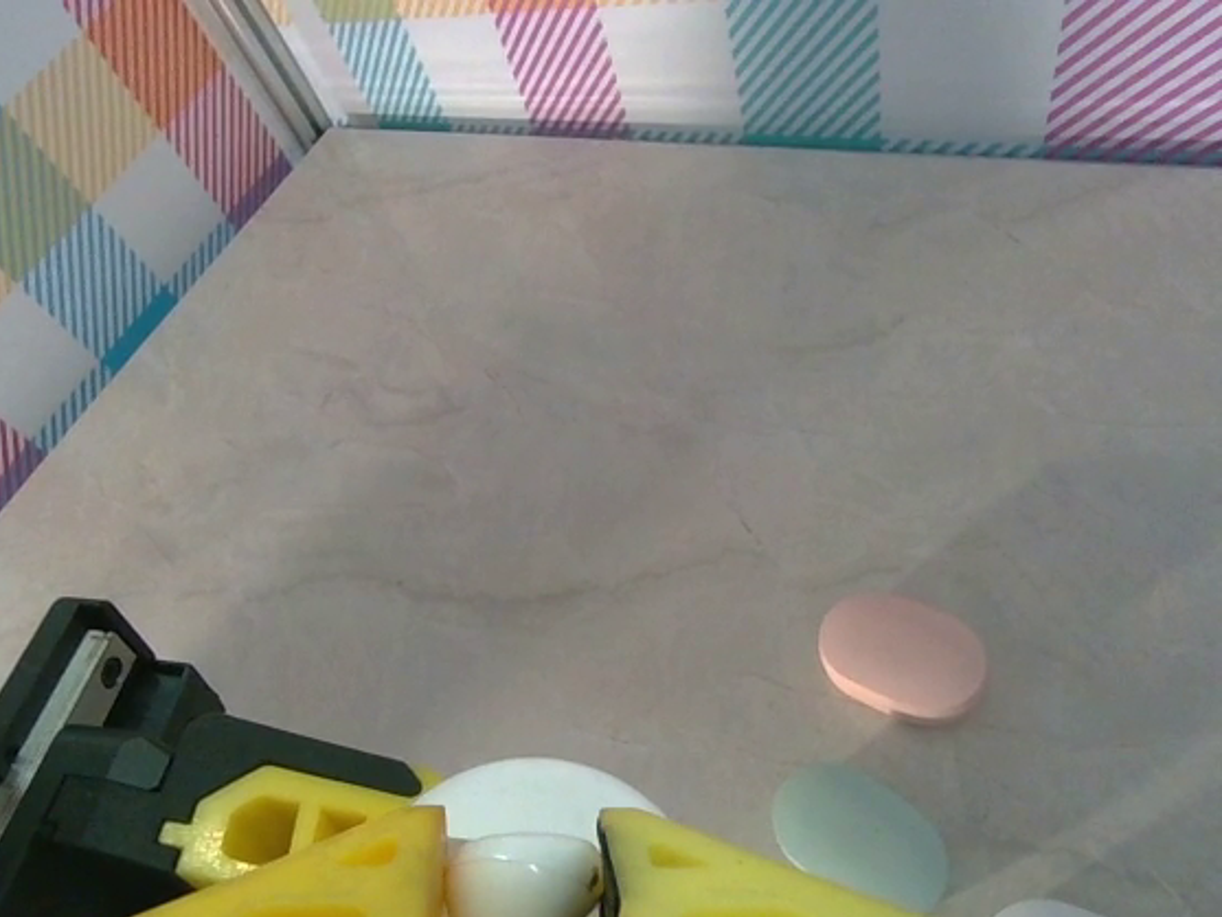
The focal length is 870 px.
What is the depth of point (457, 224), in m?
0.613
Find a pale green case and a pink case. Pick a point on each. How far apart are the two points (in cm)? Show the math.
Pale green case: pixel (861, 834), depth ≈ 29.3 cm
Pink case: pixel (902, 657), depth ≈ 32.0 cm
Gap across the image ≈ 6.3 cm
Depth gap = 32.0 - 29.3 = 2.7 cm
Distance = √(gap across the image² + depth gap²) = √(6.3² + 2.7²) = 6.9 cm
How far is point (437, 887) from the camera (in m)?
0.076
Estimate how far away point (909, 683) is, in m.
0.314
